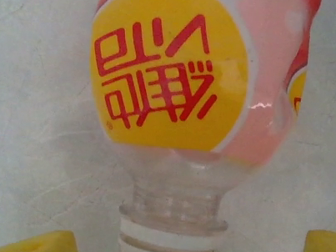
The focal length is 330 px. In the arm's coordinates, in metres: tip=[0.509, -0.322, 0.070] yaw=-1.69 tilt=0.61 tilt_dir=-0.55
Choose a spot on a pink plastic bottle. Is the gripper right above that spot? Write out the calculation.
Pink plastic bottle: pixel (201, 48)
Spot straight below the gripper: (190, 247)
Offset right in the picture ≈ -0.005 m, after correcting for the viewing angle (in raw pixels, the point is right of the landing spot)
Offset up in the picture ≈ 0.049 m
Picture right, in the arm's axes = (cos(yaw), sin(yaw)) = (cos(-1.69), sin(-1.69)) = (-0.119, -0.993)
Picture up, in the arm's axes = (-sin(yaw), cos(yaw)) = (0.993, -0.119)
Move = offset right * picture right + offset up * picture up = -0.005 * (-0.119, -0.993) + 0.049 * (0.993, -0.119) = (0.049, -0.001) m
Goal = tip + move = (0.509, -0.322) + (0.049, -0.001) = (0.558, -0.323) m
Length of the move = sqrt(0.049^2 + (-0.001)^2) = 0.049 m
Lined up (within 0.02 m)? 0.049 >= 0.02, so no
